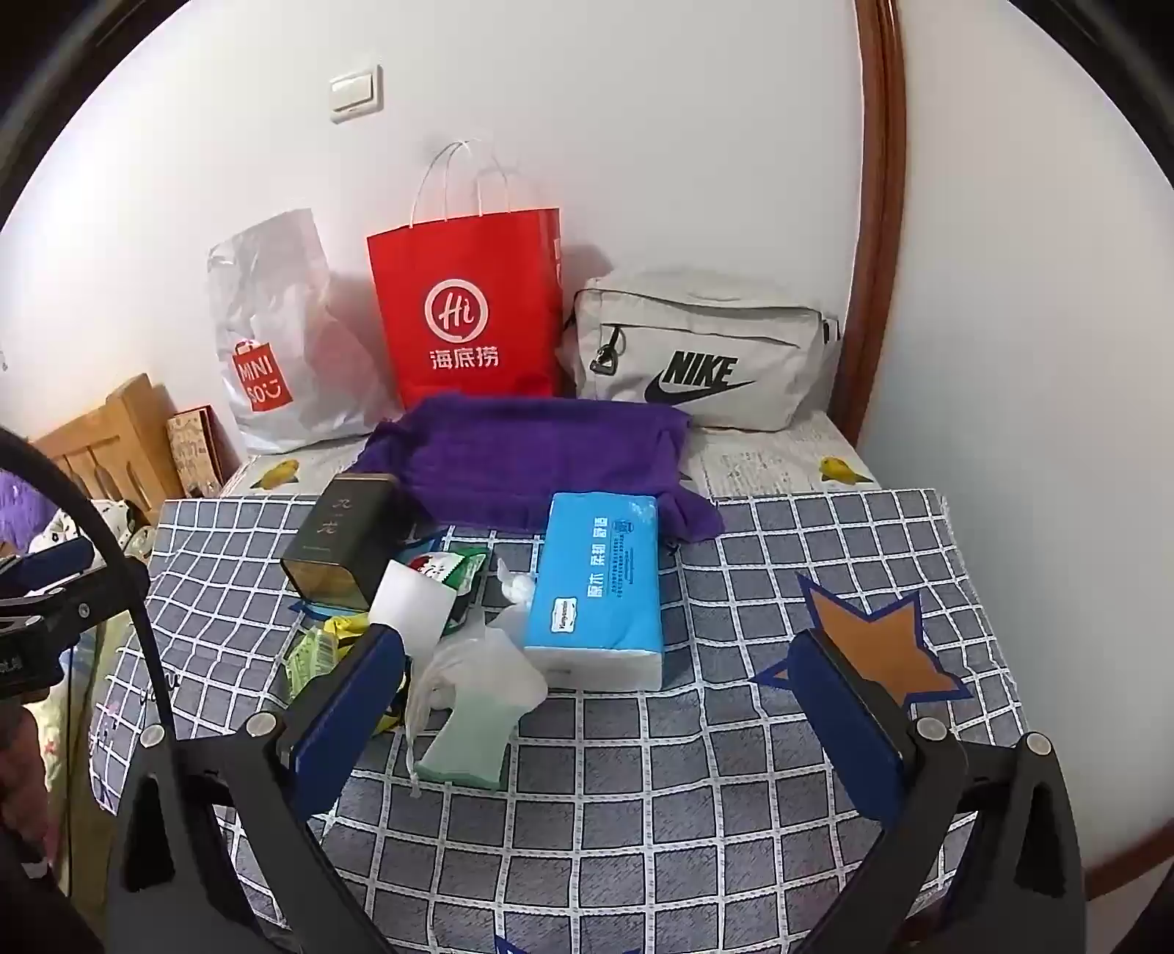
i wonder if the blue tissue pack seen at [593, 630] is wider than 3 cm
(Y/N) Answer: Y
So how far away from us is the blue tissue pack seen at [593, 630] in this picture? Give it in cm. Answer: 27.8 cm
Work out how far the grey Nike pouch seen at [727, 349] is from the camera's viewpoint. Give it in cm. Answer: 53.4 cm
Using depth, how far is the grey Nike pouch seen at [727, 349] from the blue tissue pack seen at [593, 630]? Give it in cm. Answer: 40.9 cm
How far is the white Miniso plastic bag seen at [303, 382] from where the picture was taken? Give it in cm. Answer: 47.9 cm
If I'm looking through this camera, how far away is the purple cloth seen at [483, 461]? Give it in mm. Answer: 519 mm
